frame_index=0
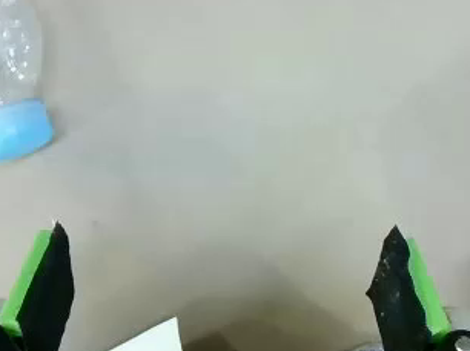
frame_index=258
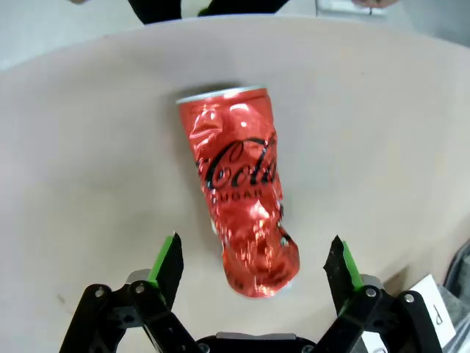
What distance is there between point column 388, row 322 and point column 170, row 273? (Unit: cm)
10.0
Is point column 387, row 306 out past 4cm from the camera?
yep
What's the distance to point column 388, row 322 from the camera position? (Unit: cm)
8.7
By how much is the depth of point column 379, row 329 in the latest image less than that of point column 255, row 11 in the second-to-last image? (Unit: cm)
10.4
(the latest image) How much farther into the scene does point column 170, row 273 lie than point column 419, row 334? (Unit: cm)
5.3
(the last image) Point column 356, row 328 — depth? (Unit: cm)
7.5
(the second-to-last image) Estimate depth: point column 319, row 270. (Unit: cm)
19.6
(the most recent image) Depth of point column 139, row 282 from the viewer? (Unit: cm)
9.7
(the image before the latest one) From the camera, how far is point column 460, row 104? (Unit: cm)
19.4
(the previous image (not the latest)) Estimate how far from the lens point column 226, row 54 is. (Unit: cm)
19.5
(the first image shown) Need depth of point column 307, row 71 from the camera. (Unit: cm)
19.4
